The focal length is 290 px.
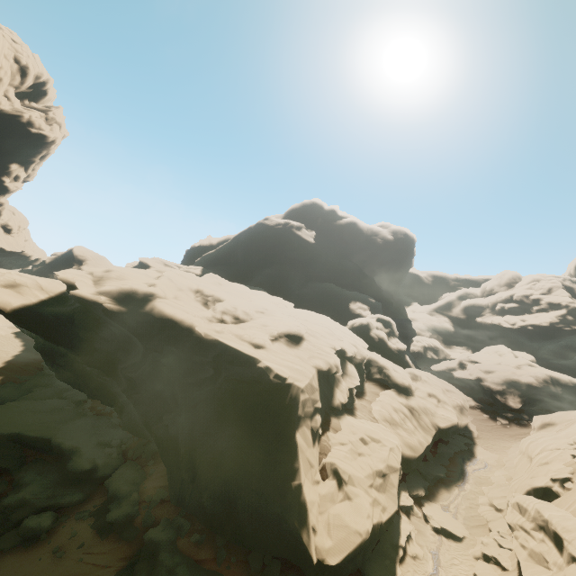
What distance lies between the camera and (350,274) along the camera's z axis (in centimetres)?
6297

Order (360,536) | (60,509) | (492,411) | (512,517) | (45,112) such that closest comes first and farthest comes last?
(360,536)
(512,517)
(60,509)
(492,411)
(45,112)

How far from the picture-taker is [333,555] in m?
13.2

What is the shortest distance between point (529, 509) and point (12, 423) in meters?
37.7

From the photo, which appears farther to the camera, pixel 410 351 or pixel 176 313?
pixel 410 351

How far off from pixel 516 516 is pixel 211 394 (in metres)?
19.1

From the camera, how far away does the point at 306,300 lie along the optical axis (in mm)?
51531

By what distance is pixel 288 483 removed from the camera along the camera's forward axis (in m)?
14.9

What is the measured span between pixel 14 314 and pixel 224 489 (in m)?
20.7

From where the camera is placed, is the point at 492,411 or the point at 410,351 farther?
the point at 410,351

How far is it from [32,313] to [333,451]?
2457 cm

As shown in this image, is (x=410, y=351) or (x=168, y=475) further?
(x=410, y=351)

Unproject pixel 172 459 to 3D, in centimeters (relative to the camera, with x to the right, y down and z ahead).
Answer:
(-681, 1009, 1695)

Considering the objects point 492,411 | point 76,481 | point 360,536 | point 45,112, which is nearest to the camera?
point 360,536

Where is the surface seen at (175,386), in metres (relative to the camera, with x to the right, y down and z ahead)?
(-7.50, 6.59, 19.27)

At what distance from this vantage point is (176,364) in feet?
65.4

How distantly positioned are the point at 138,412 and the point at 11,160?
6123cm

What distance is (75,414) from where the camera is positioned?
2856cm

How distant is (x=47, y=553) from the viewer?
1602 centimetres

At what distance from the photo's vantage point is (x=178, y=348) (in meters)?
21.0

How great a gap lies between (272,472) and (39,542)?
14799mm

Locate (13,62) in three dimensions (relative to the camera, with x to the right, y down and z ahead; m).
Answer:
(-43.53, -35.81, 45.75)

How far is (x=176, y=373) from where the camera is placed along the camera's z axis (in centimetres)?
1981
